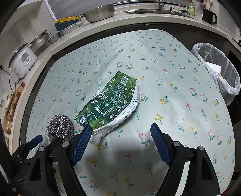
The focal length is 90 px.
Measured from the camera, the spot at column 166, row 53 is 22.4 cm away.
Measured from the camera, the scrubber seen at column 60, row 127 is 15.5 cm away.
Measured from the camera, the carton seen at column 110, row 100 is 15.8 cm away.
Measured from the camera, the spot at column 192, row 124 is 12.6 cm away.
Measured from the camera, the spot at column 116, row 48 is 29.4 cm away.
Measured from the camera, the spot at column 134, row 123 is 15.6 cm away.
